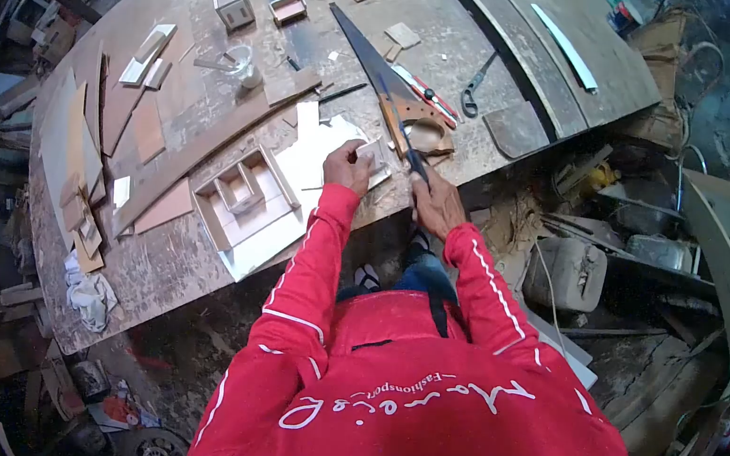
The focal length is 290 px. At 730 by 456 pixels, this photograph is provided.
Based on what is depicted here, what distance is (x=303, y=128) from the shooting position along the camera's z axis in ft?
1.729

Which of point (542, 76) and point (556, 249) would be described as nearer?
point (542, 76)

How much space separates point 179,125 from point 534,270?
1.481 meters

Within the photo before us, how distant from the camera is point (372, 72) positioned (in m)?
0.552

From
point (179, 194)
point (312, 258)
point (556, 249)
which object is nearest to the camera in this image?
point (312, 258)

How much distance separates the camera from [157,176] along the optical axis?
539mm

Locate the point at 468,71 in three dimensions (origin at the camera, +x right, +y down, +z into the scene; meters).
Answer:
(0.237, -0.355, 0.560)

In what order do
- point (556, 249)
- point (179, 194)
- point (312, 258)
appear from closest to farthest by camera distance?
point (312, 258) → point (179, 194) → point (556, 249)

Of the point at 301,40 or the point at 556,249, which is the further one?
the point at 556,249

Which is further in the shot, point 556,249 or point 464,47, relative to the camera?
point 556,249

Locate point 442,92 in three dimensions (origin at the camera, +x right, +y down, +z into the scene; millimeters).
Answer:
(169, -291, 559)

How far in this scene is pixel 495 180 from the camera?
1.305 meters

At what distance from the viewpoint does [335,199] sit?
0.407 metres

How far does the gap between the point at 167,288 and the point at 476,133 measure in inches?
30.20

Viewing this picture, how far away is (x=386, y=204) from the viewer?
55.0 cm

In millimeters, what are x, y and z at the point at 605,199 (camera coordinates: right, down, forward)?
(1140, -141, 1014)

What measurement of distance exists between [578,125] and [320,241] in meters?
0.666

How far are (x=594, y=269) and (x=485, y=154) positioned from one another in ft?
2.978

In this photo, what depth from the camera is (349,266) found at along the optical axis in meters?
1.351

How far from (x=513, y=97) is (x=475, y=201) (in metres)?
0.824

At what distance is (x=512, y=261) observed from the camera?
132.6 cm

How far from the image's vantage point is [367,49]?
55.4 cm

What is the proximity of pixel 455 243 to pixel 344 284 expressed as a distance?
944 millimetres
